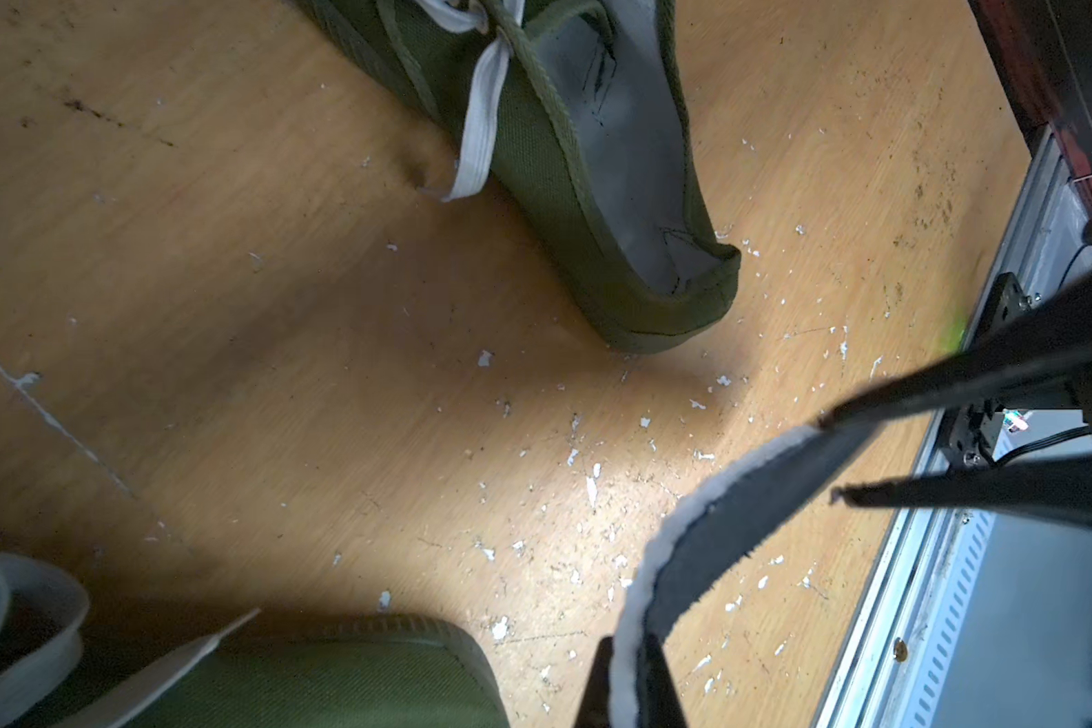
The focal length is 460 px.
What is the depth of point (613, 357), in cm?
24.9
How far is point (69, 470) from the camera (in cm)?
14.8
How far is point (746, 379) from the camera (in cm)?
29.9
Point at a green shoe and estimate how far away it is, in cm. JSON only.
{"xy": [481, 76], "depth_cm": 14.2}
